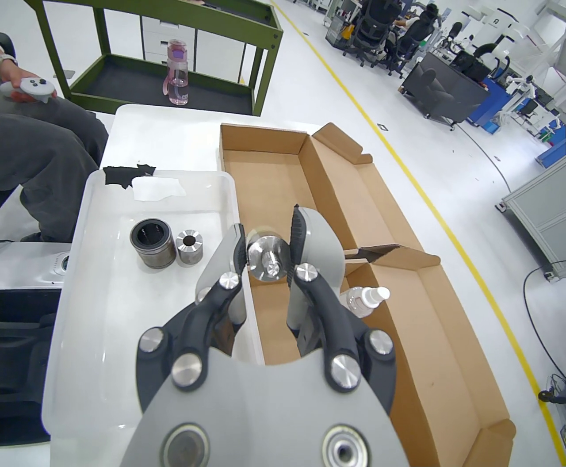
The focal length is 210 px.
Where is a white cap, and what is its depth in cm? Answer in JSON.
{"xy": [372, 296], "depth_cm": 25.6}
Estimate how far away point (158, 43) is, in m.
1.496
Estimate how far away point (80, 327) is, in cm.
24.4
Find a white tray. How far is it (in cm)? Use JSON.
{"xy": [112, 297], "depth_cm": 29.6}
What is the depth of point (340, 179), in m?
0.489
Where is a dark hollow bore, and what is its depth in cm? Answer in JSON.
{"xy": [150, 234], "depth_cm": 31.5}
